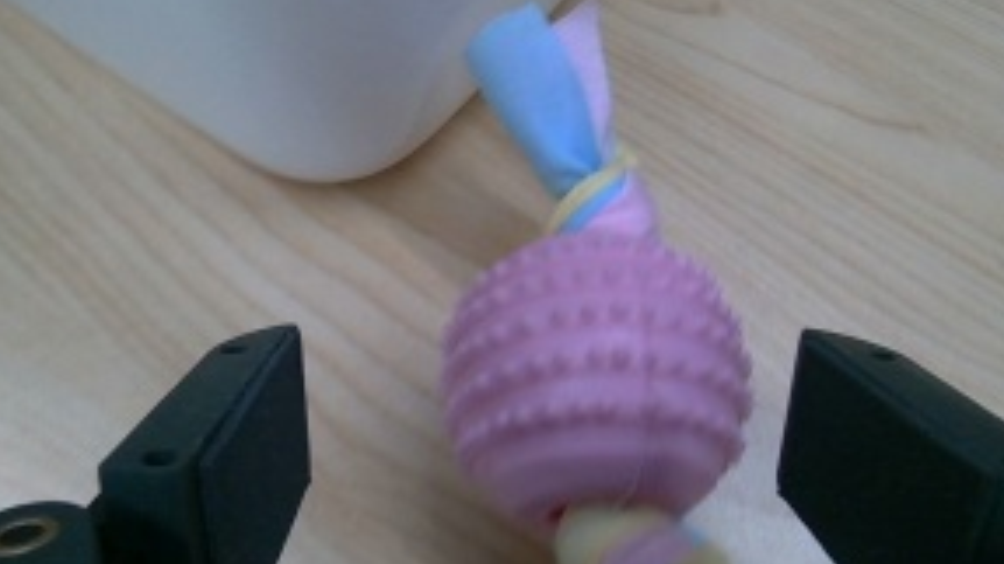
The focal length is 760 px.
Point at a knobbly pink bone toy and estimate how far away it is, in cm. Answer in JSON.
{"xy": [599, 362], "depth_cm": 11.6}
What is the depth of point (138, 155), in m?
0.19
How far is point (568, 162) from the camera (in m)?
0.14
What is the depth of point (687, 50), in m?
0.21
